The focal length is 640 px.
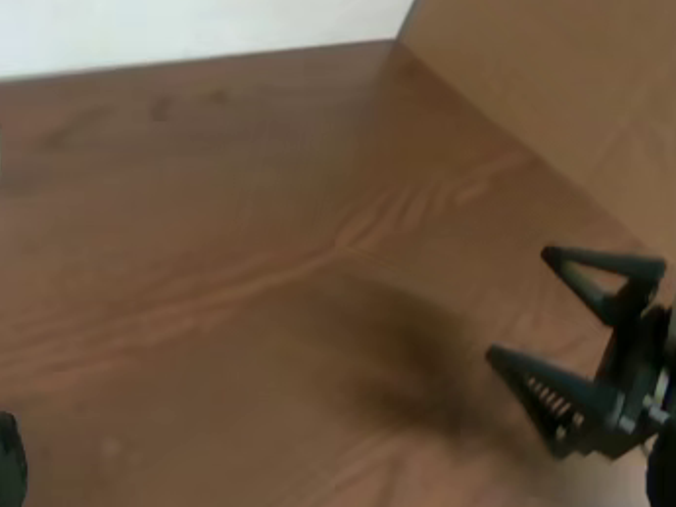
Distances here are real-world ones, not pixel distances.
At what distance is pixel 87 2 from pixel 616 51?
681 mm

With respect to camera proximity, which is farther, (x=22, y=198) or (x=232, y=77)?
(x=232, y=77)

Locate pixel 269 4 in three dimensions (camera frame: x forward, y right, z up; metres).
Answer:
(0.825, -0.091, 0.329)

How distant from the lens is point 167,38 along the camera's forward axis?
746 mm

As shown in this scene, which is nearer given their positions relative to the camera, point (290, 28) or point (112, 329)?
point (112, 329)

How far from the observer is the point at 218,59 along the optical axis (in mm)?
833

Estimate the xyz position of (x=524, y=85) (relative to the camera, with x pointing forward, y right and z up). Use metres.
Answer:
(0.961, 0.285, 0.258)

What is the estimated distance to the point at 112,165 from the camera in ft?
2.024

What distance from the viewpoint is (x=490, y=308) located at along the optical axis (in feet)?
2.292

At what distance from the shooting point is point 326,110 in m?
0.853

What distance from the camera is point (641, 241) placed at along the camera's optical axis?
0.932 m

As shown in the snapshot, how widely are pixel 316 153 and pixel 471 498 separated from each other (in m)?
0.426

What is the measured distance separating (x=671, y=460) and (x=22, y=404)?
431mm

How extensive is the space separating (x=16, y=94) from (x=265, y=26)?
0.345 metres

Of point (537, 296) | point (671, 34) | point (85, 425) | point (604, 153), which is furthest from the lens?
point (604, 153)

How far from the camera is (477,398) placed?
59.9 centimetres

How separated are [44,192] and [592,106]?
73.8 centimetres

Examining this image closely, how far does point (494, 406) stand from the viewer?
0.600 m

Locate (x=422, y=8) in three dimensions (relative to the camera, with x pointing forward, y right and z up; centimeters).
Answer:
(102.8, 13.8, 40.3)

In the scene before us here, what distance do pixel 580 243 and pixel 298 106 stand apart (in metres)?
0.430

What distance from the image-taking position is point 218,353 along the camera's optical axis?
20.42 inches

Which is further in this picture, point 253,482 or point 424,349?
point 424,349

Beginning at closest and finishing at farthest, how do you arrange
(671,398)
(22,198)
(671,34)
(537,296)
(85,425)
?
(671,398)
(85,425)
(22,198)
(537,296)
(671,34)
